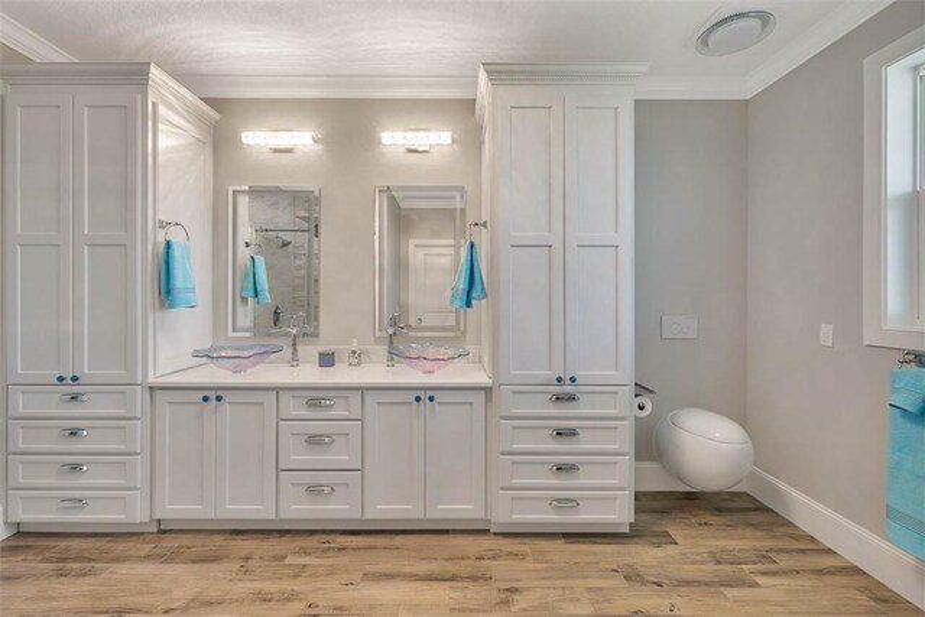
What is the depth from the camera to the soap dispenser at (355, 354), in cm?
305.9
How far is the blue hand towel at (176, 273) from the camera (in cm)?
262.9
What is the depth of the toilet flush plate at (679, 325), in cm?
317.0
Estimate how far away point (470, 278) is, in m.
2.743
